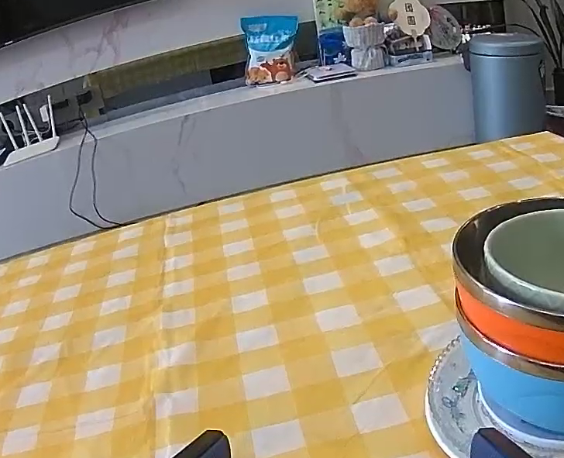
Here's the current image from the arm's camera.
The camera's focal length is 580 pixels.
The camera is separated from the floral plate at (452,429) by 282mm.
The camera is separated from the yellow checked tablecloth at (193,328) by 452mm.
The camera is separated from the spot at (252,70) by 1909mm.
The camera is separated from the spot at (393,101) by 1808mm.
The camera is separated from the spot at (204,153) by 1790mm.
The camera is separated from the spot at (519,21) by 1987mm.
